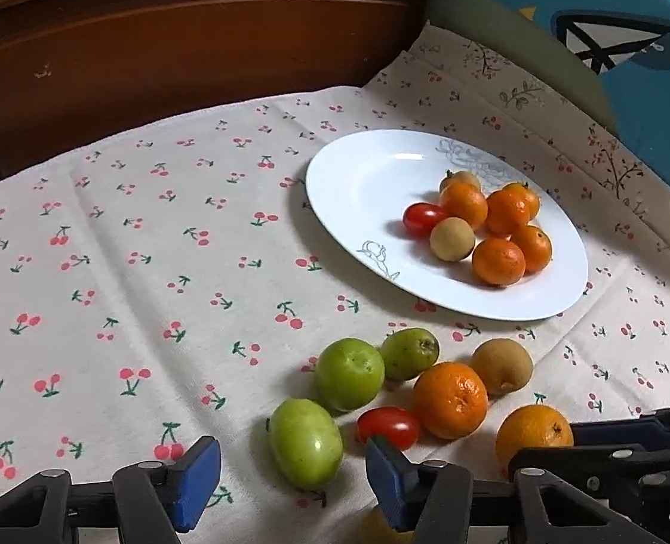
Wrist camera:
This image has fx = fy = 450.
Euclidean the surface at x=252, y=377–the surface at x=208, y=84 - 30 cm
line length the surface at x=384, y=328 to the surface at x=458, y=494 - 14 cm
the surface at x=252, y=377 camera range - 19 cm
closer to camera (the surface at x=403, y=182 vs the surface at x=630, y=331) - the surface at x=630, y=331
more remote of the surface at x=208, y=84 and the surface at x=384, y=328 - the surface at x=208, y=84
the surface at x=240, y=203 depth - 28 cm
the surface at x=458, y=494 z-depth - 8 cm
